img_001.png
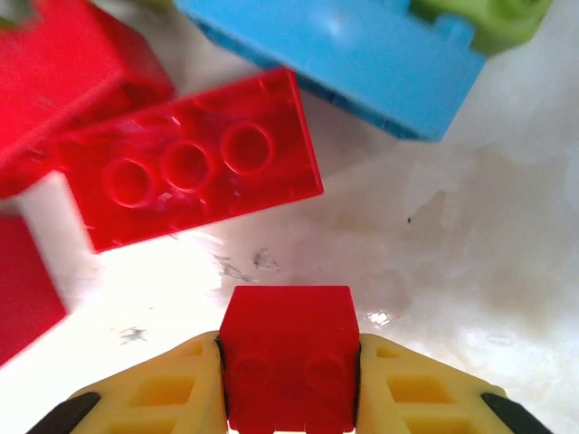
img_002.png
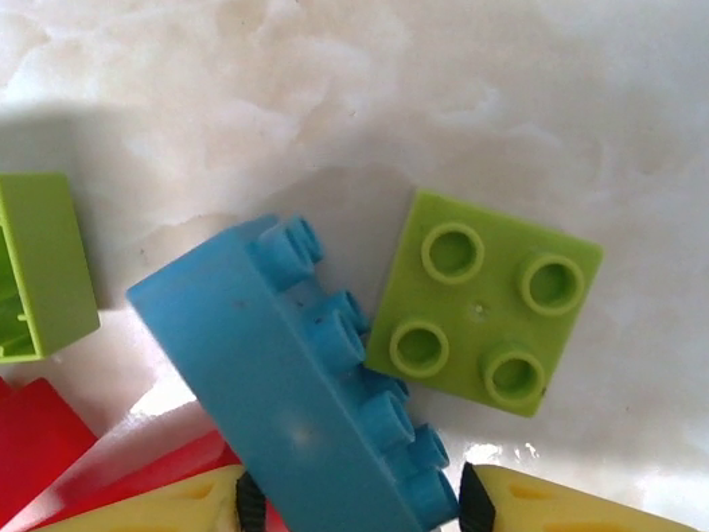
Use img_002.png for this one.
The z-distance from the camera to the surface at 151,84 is 0.103 m.
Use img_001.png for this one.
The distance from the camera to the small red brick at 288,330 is 0.079 m.
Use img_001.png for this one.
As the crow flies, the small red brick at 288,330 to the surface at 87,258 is 0.080 m.
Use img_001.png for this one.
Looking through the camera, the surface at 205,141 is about 0.090 m away.
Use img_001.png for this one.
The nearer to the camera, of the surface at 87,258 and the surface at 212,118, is the surface at 212,118.
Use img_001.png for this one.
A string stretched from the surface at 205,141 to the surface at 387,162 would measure 0.055 m.
